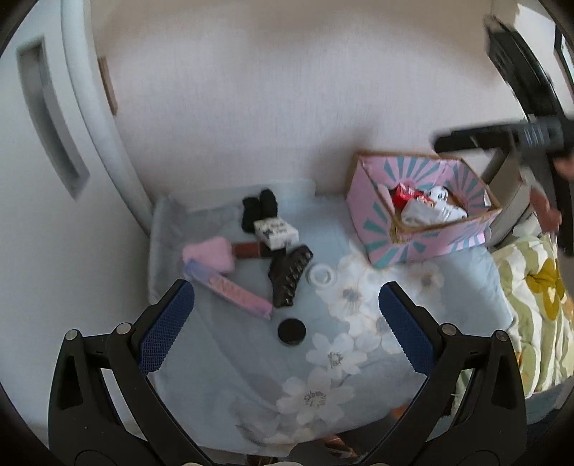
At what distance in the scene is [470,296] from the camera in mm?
307

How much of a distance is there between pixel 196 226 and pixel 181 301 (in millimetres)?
300

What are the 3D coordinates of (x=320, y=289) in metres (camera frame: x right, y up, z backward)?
(0.050, -0.085, -0.322)

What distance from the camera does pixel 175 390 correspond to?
8.21 inches

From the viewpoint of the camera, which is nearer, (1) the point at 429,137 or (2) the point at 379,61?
(2) the point at 379,61

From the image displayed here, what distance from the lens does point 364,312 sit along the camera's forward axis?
0.300 meters

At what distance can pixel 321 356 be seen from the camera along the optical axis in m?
0.260

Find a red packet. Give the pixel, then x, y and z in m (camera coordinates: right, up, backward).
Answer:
(405, 194), at (0.242, 0.078, -0.400)

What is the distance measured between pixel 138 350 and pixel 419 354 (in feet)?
0.356

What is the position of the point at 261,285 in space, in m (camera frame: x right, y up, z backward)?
(-0.038, -0.079, -0.320)

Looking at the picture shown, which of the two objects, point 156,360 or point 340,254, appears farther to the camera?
point 340,254

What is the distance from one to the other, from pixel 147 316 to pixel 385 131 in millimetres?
414

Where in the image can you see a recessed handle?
[50, 118]

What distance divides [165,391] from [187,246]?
231 mm

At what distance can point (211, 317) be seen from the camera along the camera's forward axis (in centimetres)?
28.4

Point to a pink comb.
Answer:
[233, 290]

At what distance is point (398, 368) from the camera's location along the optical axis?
24.4 centimetres

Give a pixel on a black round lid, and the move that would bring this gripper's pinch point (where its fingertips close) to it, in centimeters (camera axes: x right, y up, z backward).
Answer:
(291, 332), offset (0.7, -9.7, -14.1)

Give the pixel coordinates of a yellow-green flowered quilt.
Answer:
[538,301]

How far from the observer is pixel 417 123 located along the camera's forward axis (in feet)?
1.066

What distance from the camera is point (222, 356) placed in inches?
9.92

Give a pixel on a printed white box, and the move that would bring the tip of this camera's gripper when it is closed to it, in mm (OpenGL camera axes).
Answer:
(276,231), offset (-16, 36, -212)

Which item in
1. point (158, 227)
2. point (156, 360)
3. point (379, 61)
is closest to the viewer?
point (156, 360)
